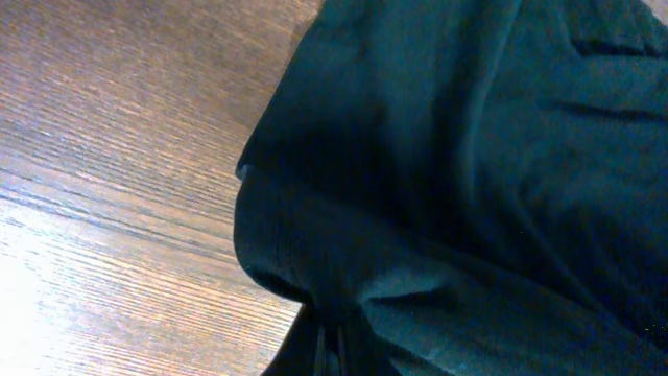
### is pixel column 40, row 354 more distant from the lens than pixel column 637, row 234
no

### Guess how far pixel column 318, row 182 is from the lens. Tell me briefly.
Roughly 16.8 cm.

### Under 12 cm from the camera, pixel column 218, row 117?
no

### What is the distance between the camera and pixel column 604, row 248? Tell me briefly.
Somewhere near 19.3 cm.

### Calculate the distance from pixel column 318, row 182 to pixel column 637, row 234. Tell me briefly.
Approximately 18.8 cm.

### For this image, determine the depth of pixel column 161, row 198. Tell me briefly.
Somewhere near 16.2 cm.

